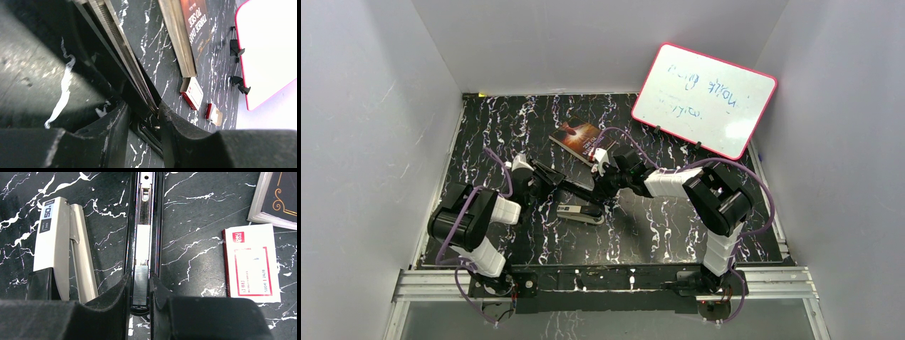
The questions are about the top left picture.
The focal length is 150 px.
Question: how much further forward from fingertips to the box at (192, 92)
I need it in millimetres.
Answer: For the fingertips to be even with the box at (192, 92), the arm must advance 70 millimetres.

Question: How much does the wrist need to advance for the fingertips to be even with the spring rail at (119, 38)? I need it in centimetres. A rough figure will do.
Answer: In the gripper's forward direction, the gap from the tips to the spring rail at (119, 38) measures 1 centimetre.

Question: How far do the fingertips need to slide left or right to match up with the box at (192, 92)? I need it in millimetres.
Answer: The left/right gap between the gripper fingers and the box at (192, 92) measures 80 millimetres right.

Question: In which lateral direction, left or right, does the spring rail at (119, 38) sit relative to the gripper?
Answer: From the hand's current position, the spring rail at (119, 38) is to the left.

